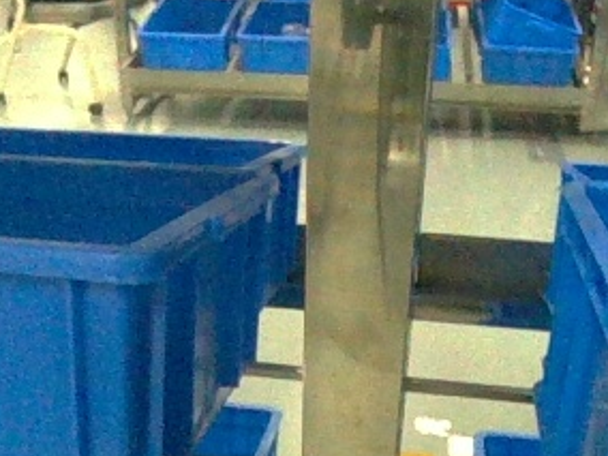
The z-distance from the camera to the spot at (422, 101) is 0.290 meters.
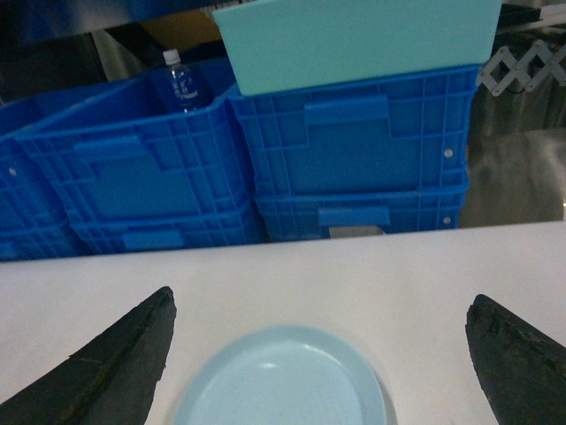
The z-distance from the camera to the spot at (219, 349) is 0.390 meters.
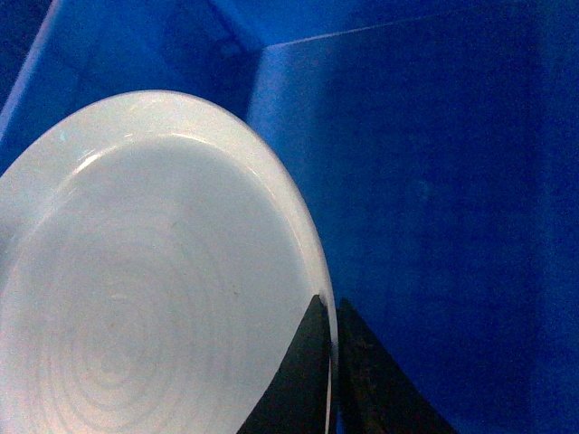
The z-distance from the camera to the spot at (399, 32) is 0.325 meters.
